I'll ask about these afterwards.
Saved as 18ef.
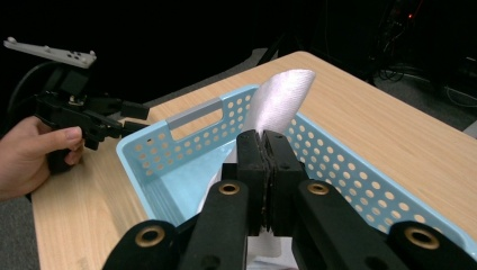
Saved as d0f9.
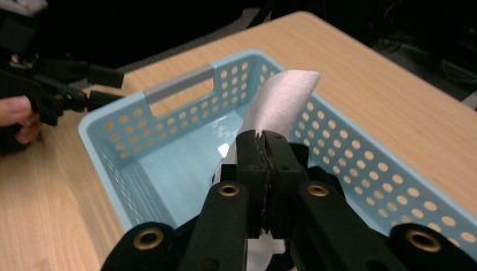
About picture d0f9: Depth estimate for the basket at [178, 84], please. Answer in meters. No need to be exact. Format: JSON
{"estimate_m": 0.26}

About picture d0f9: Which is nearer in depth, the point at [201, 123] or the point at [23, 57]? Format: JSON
{"estimate": "point at [23, 57]"}

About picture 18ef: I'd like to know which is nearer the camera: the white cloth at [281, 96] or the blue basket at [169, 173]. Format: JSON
{"estimate": "white cloth"}

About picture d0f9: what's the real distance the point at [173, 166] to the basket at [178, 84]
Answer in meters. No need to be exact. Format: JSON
{"estimate_m": 0.10}

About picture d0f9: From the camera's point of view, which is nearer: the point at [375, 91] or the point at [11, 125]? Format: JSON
{"estimate": "point at [11, 125]"}

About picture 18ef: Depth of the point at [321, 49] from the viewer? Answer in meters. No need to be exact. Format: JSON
{"estimate_m": 1.49}

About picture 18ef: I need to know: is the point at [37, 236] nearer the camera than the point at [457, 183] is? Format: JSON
{"estimate": true}

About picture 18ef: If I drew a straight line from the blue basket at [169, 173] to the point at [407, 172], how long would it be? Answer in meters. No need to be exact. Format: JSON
{"estimate_m": 0.34}

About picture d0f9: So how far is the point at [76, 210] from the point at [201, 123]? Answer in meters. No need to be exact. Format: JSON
{"estimate_m": 0.16}

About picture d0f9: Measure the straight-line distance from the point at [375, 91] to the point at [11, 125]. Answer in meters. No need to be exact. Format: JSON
{"estimate_m": 0.48}

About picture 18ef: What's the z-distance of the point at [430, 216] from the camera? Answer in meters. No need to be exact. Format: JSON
{"estimate_m": 0.22}

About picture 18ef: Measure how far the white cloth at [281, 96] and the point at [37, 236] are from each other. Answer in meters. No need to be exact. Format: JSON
{"estimate_m": 0.34}

